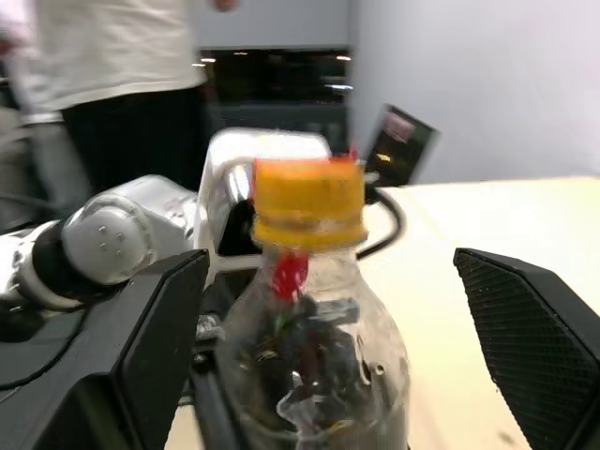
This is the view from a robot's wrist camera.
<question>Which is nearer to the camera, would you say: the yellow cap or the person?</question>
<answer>The yellow cap.</answer>
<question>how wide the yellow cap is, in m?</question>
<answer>~0.026 m.</answer>
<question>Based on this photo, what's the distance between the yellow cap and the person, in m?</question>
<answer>~0.935 m.</answer>
